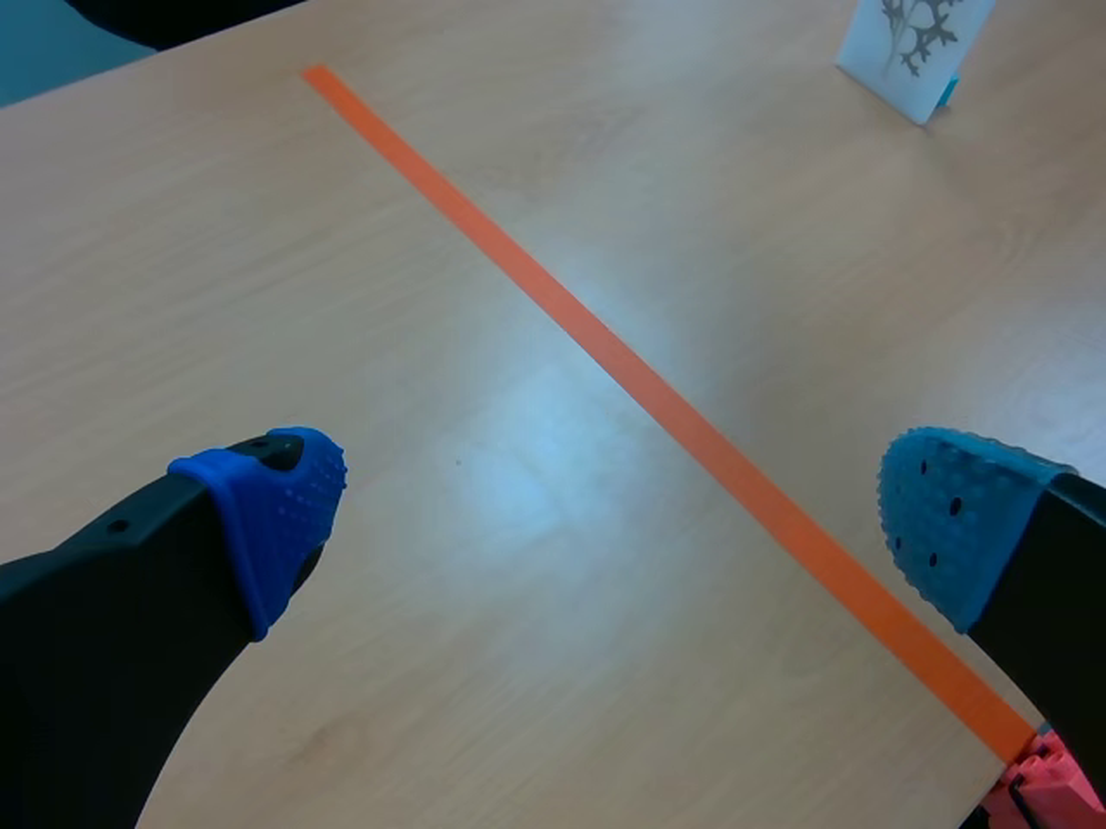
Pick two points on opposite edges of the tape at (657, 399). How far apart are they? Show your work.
Real size ≈ 55.7 cm
Edge pixels: (322, 66), (1021, 748)
Size in the image = √((1021 − 322)² + (748 − 66)²) = 977 px
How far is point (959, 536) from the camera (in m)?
0.092
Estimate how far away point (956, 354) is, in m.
0.353
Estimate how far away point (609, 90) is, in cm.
45.9
